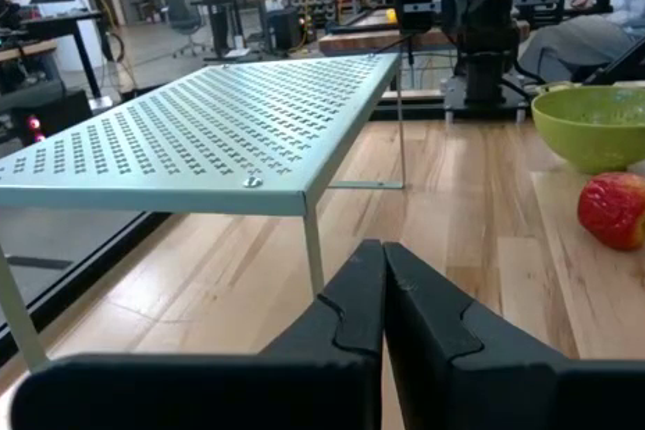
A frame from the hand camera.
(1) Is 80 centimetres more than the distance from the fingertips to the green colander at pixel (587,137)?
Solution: Yes.
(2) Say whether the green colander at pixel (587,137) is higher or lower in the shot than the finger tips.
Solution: Higher.
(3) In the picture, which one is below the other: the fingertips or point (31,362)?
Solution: Point (31,362).
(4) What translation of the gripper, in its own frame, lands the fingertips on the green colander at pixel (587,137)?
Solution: Right: 23.8 centimetres, down: 4.8 centimetres and forward: 34.5 centimetres.
